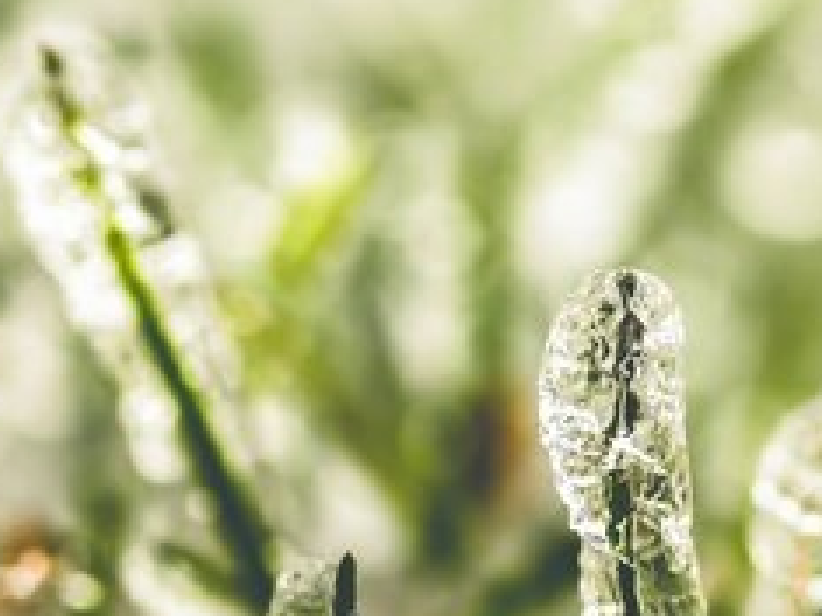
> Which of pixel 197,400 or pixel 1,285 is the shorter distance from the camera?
Pixel 197,400.
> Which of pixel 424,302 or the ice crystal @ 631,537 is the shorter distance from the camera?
The ice crystal @ 631,537.
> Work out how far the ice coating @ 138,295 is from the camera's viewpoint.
~11.7 centimeters.
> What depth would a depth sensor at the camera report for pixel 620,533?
~10.4 centimeters.
